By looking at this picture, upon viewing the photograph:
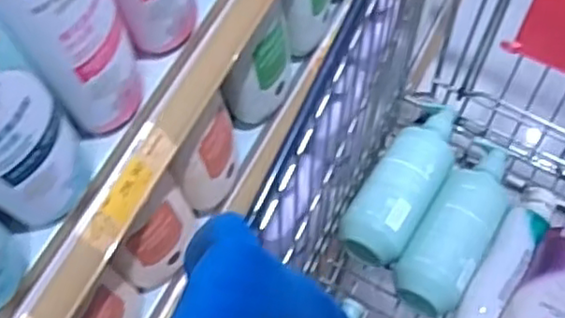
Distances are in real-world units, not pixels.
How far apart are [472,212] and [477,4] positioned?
245mm

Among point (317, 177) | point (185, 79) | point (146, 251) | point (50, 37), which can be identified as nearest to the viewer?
point (50, 37)

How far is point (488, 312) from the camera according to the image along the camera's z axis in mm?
718

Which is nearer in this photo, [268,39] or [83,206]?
[83,206]

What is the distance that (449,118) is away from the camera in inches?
34.28

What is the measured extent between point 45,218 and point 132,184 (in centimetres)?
8.5

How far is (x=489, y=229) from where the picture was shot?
2.552ft

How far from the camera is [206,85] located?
0.604m

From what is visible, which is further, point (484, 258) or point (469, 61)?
point (469, 61)

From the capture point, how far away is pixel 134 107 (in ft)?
1.834

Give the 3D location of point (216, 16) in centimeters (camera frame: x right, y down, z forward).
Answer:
(-5.8, -12.6, 59.7)

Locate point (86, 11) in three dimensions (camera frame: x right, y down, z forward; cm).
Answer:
(-12.5, -9.4, 43.4)

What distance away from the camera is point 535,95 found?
0.817 meters

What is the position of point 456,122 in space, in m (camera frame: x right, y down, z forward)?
(0.232, -0.049, 0.894)

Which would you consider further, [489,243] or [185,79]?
[489,243]

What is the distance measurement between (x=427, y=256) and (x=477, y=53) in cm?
26.9

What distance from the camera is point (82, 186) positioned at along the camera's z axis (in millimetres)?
518

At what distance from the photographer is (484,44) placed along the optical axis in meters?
0.813

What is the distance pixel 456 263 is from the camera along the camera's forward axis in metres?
0.735

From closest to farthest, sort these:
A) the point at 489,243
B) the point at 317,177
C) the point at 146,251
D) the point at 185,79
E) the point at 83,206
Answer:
the point at 83,206 → the point at 185,79 → the point at 146,251 → the point at 489,243 → the point at 317,177

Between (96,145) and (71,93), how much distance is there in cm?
8.5

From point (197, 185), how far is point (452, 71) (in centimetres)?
36.2

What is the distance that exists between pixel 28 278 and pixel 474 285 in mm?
470
